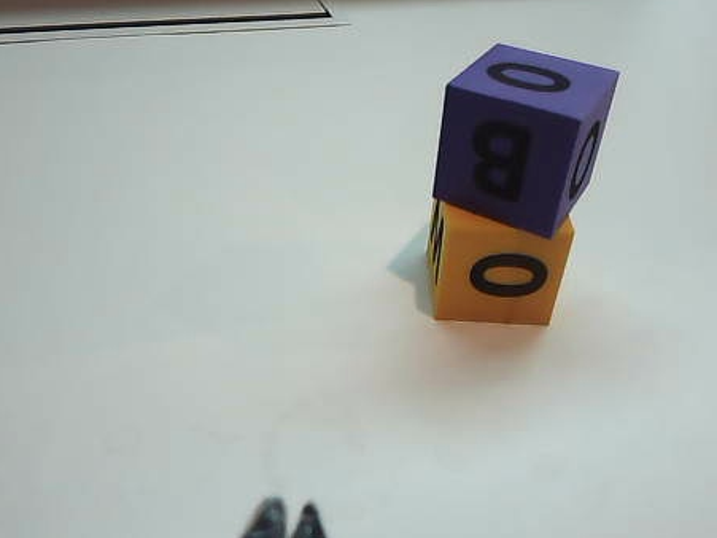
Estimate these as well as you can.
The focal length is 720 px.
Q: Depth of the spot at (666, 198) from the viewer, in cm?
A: Approx. 39.8cm.
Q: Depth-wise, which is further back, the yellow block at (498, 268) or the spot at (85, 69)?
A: The spot at (85, 69).
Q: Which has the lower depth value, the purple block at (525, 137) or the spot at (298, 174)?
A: The purple block at (525, 137).
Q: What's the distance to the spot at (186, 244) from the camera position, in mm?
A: Approx. 344mm.
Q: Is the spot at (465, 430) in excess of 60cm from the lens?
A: No.
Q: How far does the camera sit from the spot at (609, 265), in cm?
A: Approx. 34.7cm.
